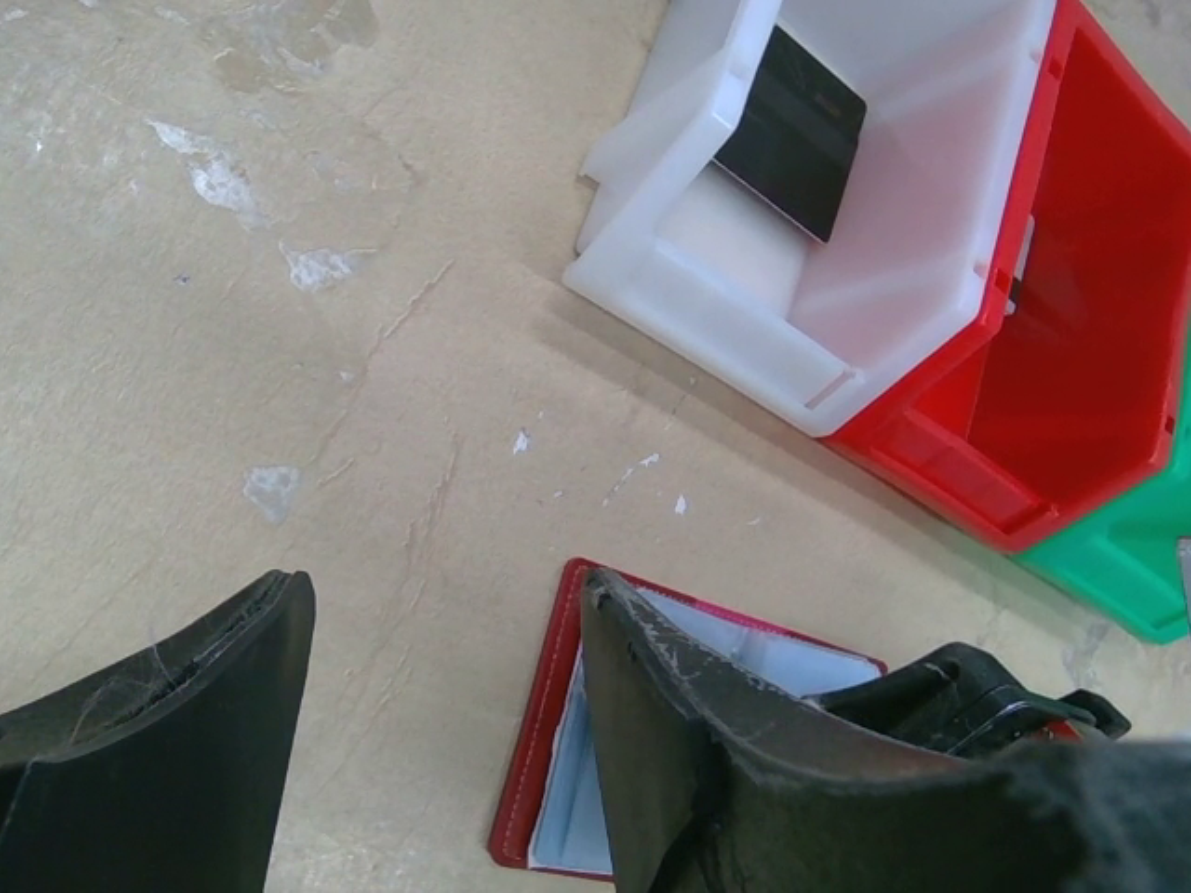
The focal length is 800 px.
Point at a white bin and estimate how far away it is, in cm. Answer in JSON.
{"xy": [655, 268], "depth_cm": 24.9}
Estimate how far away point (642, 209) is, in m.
0.24
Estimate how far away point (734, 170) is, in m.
0.30
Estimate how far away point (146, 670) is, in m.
0.09
